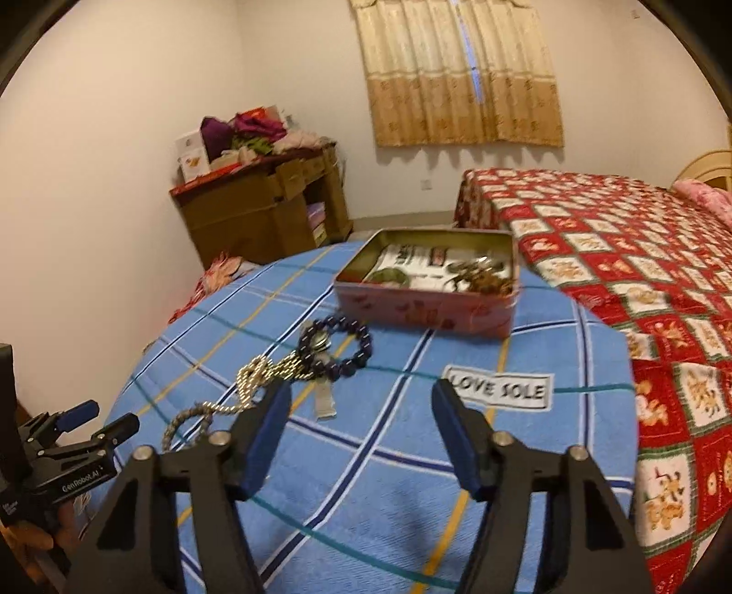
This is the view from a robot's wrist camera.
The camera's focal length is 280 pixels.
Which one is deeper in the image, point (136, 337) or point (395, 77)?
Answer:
point (395, 77)
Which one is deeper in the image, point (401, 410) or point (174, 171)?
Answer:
point (174, 171)
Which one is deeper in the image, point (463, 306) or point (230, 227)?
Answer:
point (230, 227)
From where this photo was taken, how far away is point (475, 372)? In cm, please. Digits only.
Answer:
22.3
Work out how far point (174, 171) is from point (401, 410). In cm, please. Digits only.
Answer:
158.6
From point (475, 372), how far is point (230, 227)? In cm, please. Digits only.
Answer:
132.1
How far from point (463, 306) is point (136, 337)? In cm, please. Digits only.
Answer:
130.6
